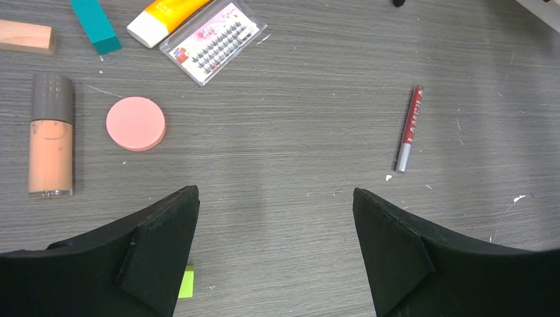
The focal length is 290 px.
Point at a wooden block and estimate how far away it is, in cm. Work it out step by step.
Pixel: (23, 36)
Opposite edges: (26, 51), (29, 23)
Apparent size = √((29 - 26)² + (51 - 23)²) = 28 px
Actual size ≈ 2.8 cm
Depth = focal length × actual size / apparent size = 290 × 2.8 / 28 = 29.0 cm
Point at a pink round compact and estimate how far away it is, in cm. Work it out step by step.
Pixel: (135, 123)
Opposite edges: (136, 96), (136, 150)
Apparent size = 150 - 96 = 54 px
Actual size ≈ 5.6 cm
Depth = focal length × actual size / apparent size = 290 × 5.6 / 54 = 30.1 cm
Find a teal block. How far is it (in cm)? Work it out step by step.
Pixel: (96, 26)
Opposite edges: (84, 30), (107, 17)
Apparent size = √((107 - 84)² + (30 - 17)²) = 26 px
Actual size ≈ 2.5 cm
Depth = focal length × actual size / apparent size = 290 × 2.5 / 26 = 27.9 cm
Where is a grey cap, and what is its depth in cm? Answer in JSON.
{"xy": [53, 97], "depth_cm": 26.2}
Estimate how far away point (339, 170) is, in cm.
35.8
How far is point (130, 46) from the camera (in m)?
0.31
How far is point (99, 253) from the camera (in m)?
0.07
